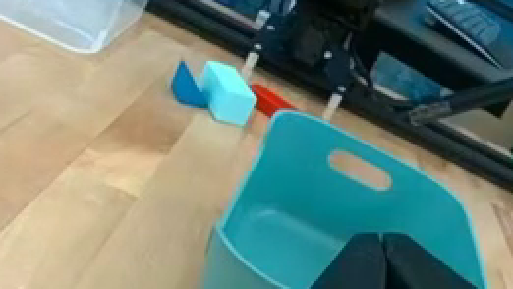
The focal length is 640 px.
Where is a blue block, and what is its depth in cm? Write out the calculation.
Position in the image: (228, 95)
Edges: (205, 64), (245, 120)
Size in pixels = √((245 − 205)² + (120 − 64)²) = 69 px
Actual size ≈ 6.7 cm
Depth = focal length × actual size / size in pixels = 640 × 6.7 / 69 = 62.1 cm
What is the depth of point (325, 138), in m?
0.452
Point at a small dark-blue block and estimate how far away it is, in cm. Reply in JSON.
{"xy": [185, 89], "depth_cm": 58.5}
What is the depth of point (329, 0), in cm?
73.3
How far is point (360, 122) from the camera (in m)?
0.764
